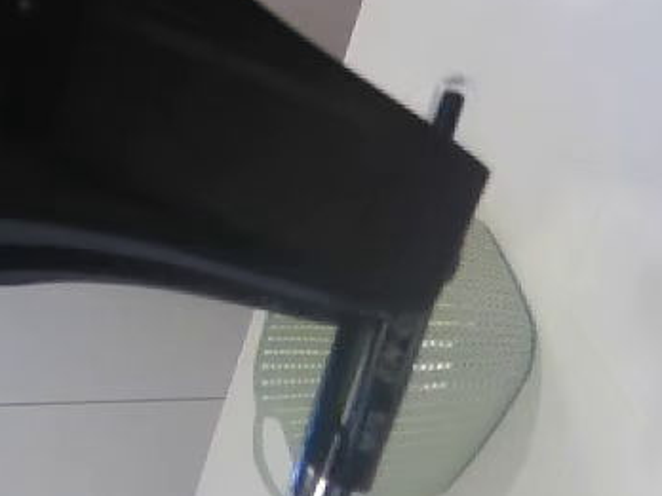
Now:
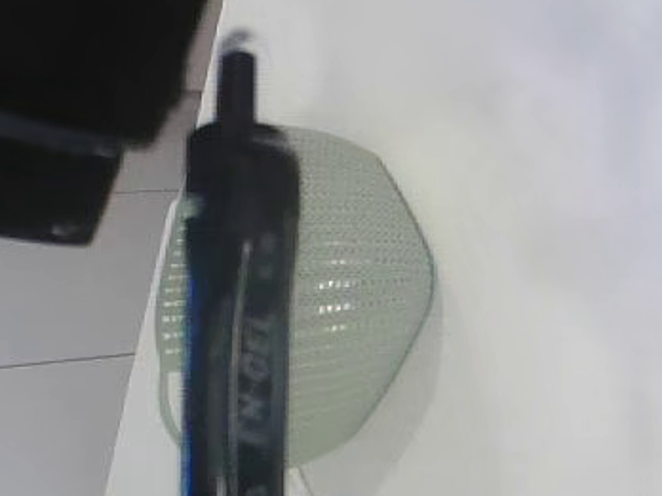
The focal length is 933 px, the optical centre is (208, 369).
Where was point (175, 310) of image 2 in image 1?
[277, 358]
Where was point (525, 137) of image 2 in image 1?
[636, 217]
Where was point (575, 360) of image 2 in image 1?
out of view
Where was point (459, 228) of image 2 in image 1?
[564, 299]
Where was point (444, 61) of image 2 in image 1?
[559, 140]
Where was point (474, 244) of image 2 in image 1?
[578, 315]
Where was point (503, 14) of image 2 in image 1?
[620, 100]
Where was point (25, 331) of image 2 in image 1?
[120, 368]
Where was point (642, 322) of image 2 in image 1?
out of view
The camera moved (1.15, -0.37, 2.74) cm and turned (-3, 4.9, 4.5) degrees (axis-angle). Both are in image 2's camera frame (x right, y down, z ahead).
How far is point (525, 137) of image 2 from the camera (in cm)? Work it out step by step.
Same point in image 1: (636, 217)
Lens distortion: small
Corrected for the turn = (636, 217) rotated by (3, -4.9, -4.5) degrees = (532, 143)
Disparity in x = 532 - 525 = 7 px, too small to triangulate
Depth by eye ≈ 40.7 cm
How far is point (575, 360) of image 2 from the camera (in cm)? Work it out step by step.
Same point in image 1: out of view, so can't triangulate
Depth by eye ≈ 39.4 cm
